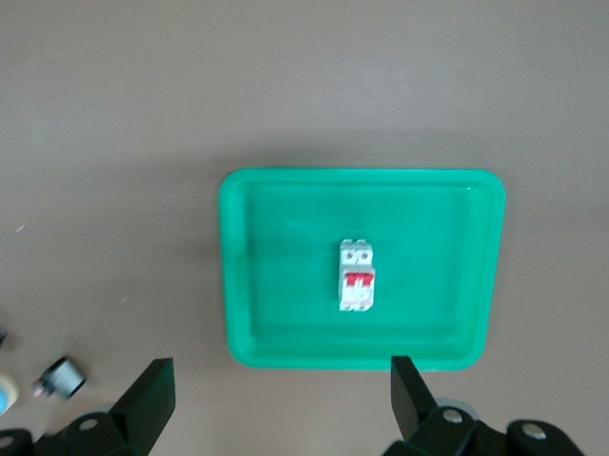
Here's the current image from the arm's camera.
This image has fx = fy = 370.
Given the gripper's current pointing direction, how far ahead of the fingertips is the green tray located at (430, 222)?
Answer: 299 mm
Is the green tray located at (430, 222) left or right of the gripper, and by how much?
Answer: 168 mm right
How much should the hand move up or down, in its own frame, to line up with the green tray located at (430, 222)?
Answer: 34 mm up
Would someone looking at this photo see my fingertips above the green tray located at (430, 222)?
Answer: no
